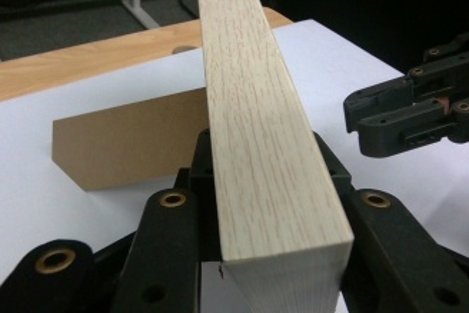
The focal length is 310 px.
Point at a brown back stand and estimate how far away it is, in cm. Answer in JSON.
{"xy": [130, 145], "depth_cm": 23.3}
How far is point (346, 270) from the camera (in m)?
0.07
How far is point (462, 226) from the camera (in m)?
0.29
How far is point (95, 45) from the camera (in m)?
0.43
